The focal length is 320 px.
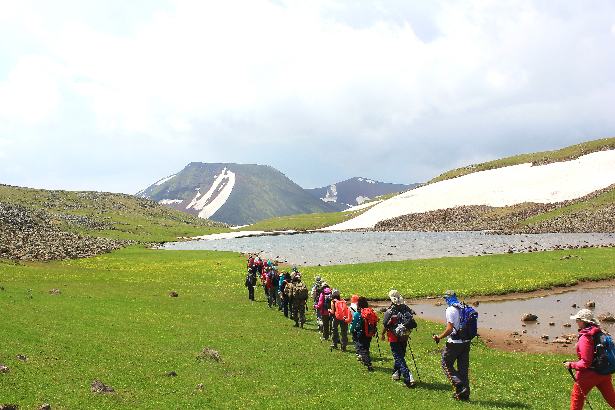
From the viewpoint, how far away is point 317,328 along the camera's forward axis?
18.8 m

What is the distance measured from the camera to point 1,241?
43562 mm

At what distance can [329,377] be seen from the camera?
37.5 ft

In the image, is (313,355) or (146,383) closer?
(146,383)

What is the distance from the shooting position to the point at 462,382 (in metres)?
9.50

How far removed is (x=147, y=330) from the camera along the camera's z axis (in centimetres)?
1467

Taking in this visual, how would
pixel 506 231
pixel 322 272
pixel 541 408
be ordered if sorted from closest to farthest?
pixel 541 408 → pixel 322 272 → pixel 506 231

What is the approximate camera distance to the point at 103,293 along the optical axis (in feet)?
72.5

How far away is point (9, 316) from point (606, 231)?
268 feet

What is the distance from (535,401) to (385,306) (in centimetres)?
1496

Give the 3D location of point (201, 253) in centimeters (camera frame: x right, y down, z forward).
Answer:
(-2182, 997, 6525)

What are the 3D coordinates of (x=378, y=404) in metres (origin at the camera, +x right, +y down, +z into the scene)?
(2.07, 5.82, 9.27)

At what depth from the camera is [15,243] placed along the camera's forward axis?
1775 inches

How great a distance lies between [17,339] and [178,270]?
32929mm

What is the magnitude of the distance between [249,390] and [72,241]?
66.4 metres

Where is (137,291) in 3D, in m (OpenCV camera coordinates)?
(-13.33, 6.83, 24.98)

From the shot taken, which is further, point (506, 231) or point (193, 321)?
point (506, 231)

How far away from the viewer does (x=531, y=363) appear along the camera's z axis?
12.8m

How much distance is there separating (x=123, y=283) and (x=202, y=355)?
2124 cm

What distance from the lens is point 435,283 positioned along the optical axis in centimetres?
2841

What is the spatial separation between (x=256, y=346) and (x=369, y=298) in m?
13.4

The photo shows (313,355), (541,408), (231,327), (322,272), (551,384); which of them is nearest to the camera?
(541,408)
